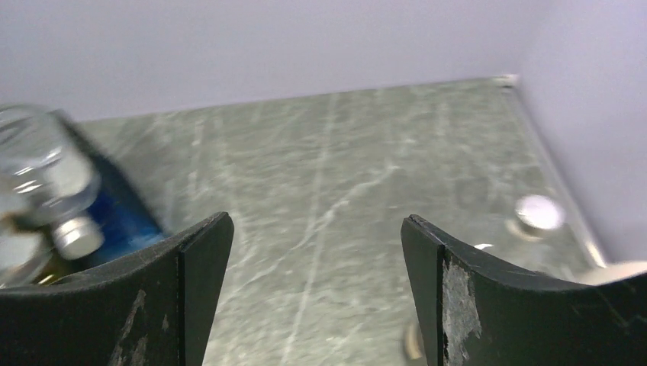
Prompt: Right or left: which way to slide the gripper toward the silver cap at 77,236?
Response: Left.

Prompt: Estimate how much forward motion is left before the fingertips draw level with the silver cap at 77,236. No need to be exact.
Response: 10 centimeters.

